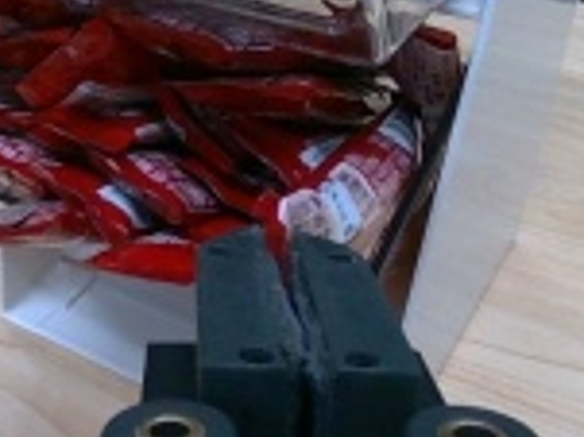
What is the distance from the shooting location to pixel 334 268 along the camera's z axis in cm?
10.4

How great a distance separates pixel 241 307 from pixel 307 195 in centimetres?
7.8

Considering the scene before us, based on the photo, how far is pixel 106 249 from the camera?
0.573ft

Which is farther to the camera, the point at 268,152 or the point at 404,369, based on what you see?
the point at 268,152

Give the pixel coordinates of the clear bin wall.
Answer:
[516, 44]

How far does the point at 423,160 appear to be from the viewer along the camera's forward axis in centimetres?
18.7

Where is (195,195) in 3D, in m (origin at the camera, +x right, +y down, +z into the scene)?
(-0.021, -0.005, 0.179)

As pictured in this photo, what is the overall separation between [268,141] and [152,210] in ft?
0.099

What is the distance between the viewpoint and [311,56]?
163 mm

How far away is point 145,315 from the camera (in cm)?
27.9

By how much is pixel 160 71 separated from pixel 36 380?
0.422 ft

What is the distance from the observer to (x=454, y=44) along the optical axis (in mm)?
182

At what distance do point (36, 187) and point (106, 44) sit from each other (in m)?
0.040

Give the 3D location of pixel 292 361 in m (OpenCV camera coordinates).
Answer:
(0.000, 0.014, 0.084)

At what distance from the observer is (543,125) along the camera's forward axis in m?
0.279

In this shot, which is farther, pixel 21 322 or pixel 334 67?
pixel 21 322

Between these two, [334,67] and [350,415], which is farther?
[334,67]

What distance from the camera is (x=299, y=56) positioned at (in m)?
0.164
